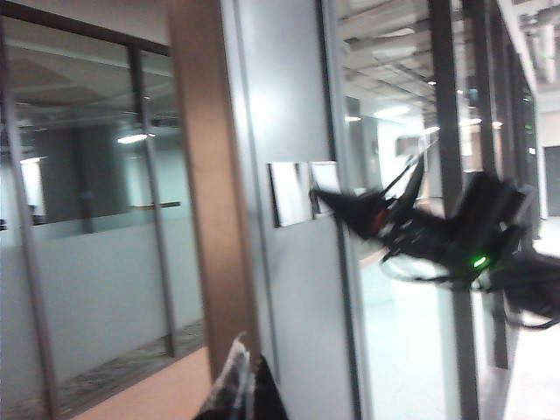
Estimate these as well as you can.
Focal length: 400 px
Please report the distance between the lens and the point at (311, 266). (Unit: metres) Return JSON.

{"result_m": 0.655}

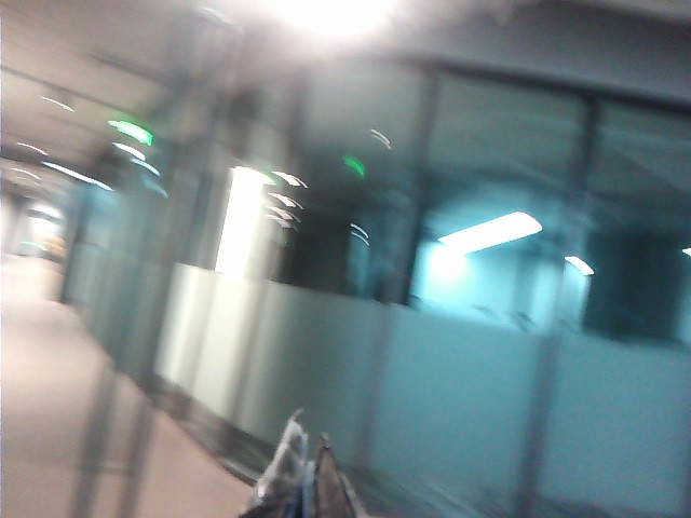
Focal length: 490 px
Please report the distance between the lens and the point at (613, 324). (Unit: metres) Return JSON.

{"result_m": 3.257}

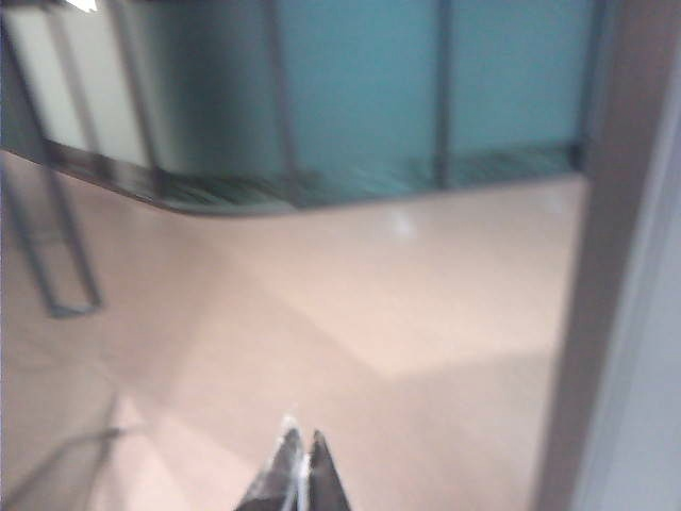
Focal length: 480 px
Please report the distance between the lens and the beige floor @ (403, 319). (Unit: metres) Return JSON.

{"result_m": 1.970}

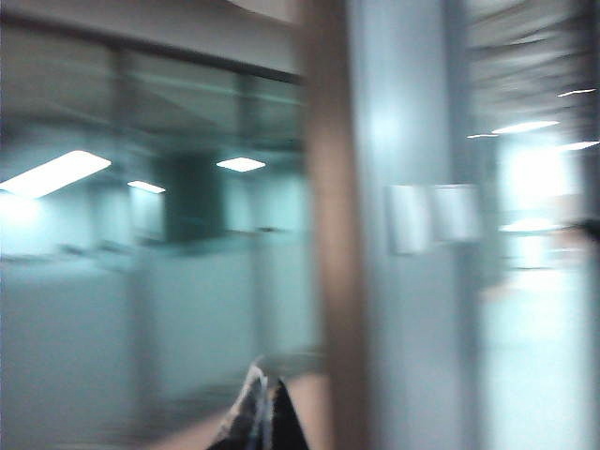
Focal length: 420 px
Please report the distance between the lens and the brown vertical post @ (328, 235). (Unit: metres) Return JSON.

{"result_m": 0.553}

